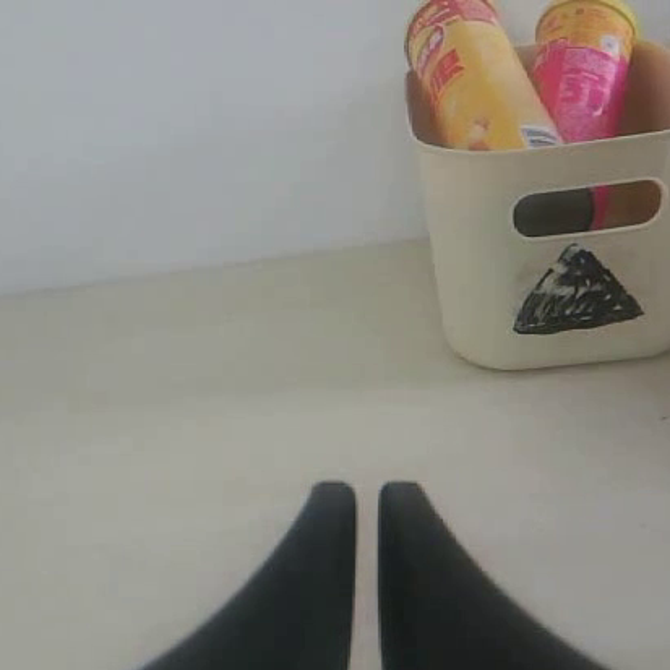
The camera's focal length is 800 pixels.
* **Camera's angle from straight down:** 62°
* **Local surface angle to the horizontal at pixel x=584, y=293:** 84°
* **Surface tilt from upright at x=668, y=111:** 13°
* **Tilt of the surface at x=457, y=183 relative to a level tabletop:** 85°
